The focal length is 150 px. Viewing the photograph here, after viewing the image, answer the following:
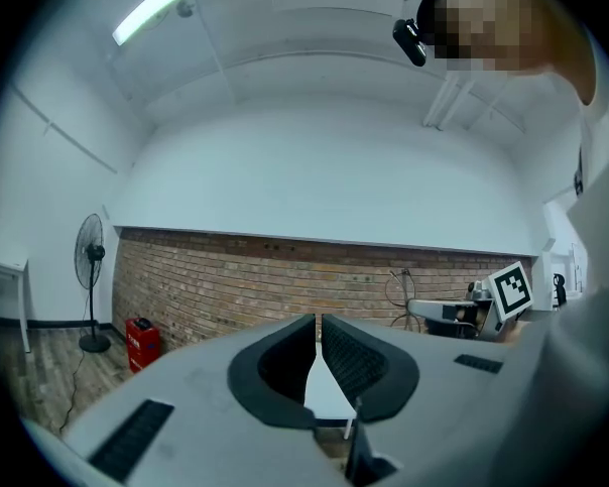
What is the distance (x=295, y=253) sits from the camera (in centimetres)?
104.8

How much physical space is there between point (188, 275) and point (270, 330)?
4.608 feet

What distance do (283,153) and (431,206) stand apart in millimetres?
1184

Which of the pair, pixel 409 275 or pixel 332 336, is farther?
pixel 409 275

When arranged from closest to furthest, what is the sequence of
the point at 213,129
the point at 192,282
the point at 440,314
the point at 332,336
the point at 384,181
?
the point at 332,336 → the point at 440,314 → the point at 384,181 → the point at 192,282 → the point at 213,129

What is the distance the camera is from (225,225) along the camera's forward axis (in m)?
0.997

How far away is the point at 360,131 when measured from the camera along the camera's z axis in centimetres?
108.2

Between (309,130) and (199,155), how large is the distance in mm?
1071

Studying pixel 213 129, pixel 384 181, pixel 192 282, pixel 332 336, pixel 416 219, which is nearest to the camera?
pixel 332 336

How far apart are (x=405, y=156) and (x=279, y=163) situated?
1.022 metres

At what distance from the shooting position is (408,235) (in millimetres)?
863

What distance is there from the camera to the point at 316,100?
4.033ft

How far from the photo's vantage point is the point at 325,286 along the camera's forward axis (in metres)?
0.977

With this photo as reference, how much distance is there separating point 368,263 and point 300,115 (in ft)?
4.744

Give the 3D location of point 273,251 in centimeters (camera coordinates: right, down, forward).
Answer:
(-21.8, 5.7, 106.7)

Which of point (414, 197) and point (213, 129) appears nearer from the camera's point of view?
point (414, 197)

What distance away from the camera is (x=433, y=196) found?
35.51 inches

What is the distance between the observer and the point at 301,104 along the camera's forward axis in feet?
4.027

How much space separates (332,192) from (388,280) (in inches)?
28.26

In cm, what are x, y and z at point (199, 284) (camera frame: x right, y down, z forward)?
(-83.9, 32.9, 106.8)

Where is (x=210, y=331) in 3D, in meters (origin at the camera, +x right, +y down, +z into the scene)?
(-0.725, 0.670, 0.979)

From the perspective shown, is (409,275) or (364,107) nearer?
(409,275)

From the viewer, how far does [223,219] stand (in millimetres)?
1009
